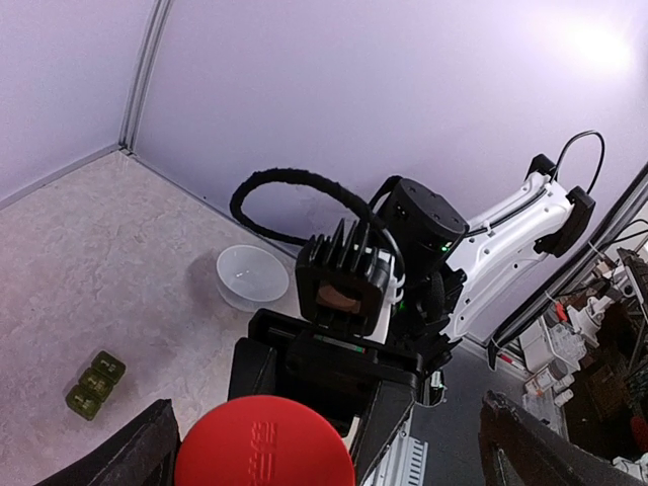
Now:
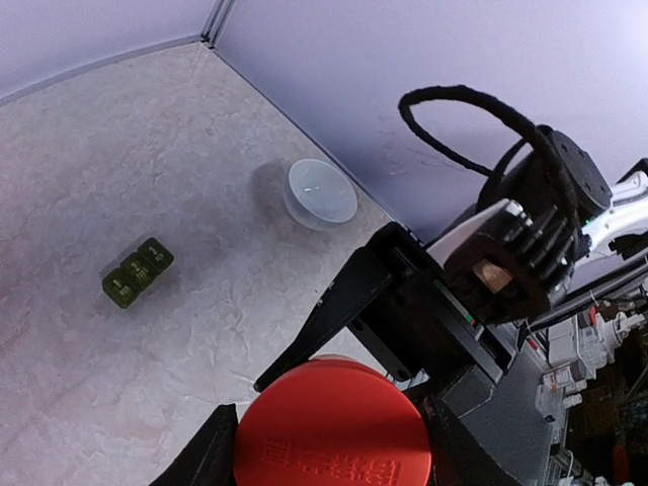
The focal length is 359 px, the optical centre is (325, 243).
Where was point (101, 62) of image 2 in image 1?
[30, 187]
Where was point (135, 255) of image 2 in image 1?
[90, 370]
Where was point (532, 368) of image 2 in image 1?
[511, 381]
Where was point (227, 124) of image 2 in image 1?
[154, 227]
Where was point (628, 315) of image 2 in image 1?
[598, 298]
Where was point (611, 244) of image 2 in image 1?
[535, 248]
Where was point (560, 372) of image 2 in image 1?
[540, 376]
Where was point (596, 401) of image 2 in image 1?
[600, 384]
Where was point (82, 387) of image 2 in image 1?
out of view
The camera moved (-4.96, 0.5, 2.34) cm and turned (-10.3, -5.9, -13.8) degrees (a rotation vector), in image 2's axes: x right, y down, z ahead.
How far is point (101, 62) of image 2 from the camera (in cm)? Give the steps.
In image 1: (30, 187)
Lens distortion: too large to triangulate
Estimated depth ≈ 50.6 cm
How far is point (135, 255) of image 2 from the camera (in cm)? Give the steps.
In image 1: (90, 370)
Lens distortion: too large to triangulate
Estimated depth ≈ 37.1 cm
